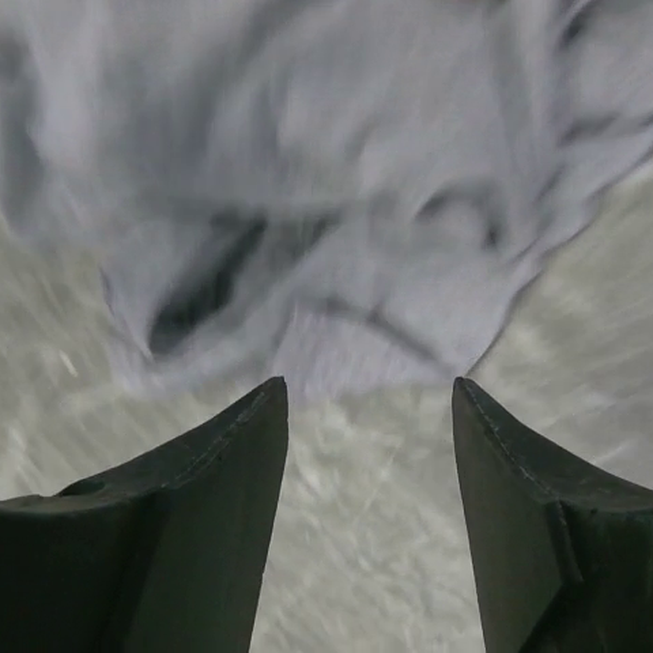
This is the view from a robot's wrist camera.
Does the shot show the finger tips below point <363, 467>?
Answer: no
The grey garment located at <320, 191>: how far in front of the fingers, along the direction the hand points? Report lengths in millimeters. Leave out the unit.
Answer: 134
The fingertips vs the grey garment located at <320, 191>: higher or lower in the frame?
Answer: lower
